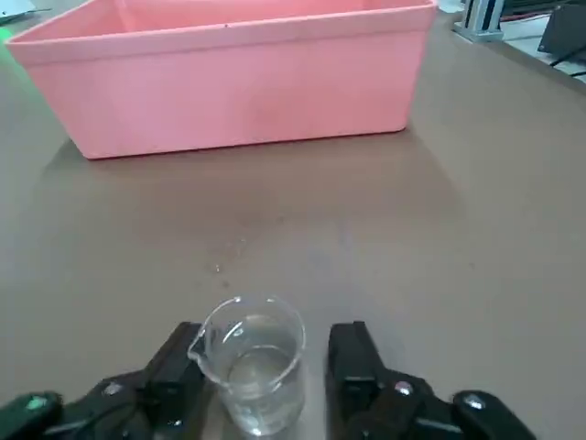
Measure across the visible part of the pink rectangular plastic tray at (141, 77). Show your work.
True span: about 29.9 cm
Edge pixels: (32, 79), (416, 79)
Apparent span = 416 - 32 = 384 px
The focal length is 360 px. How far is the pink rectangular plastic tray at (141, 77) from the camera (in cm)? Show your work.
Distance from the camera = focal length * true span / apparent span = 360 * 29.9 / 384 = 28.0 cm
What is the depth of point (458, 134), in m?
0.32
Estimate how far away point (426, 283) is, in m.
0.20
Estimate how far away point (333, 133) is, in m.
0.32
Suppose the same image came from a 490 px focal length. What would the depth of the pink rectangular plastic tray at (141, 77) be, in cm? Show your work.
Distance from the camera = focal length * true span / apparent span = 490 * 29.9 / 384 = 38.2 cm
